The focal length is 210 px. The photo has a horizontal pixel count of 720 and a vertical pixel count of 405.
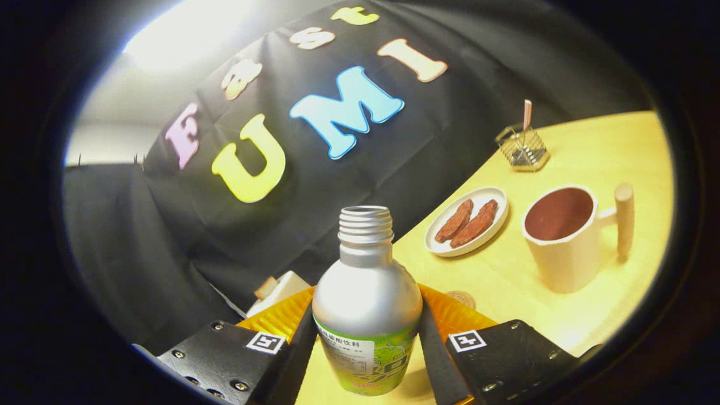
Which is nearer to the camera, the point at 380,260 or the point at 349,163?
the point at 380,260

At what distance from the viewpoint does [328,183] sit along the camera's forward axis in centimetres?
65.4

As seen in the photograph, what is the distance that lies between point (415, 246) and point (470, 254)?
0.17 meters

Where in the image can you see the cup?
[565,237]

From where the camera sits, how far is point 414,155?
63.7 cm

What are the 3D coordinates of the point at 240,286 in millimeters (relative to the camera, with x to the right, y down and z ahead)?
(-501, 396, 706)

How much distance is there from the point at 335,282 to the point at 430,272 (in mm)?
286

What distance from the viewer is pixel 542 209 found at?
14.6 centimetres

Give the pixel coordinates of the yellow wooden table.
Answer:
[606,151]

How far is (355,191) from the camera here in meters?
0.65

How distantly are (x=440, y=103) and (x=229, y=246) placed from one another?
0.99 meters

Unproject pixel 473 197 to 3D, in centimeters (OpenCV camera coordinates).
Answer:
(26.9, -1.4, 44.7)

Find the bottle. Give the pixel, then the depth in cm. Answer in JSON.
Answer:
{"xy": [366, 304], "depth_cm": 9.1}

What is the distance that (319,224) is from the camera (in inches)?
26.24

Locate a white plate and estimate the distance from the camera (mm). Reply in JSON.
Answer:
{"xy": [467, 221], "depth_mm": 385}

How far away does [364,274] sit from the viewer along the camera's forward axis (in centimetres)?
10.0

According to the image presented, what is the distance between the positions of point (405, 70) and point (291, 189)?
644 millimetres

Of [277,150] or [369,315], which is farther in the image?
[277,150]

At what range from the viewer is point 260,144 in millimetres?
654

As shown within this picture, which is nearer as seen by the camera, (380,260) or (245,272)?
(380,260)

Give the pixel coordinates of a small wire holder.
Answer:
(521, 148)

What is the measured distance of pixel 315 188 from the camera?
2.156 feet
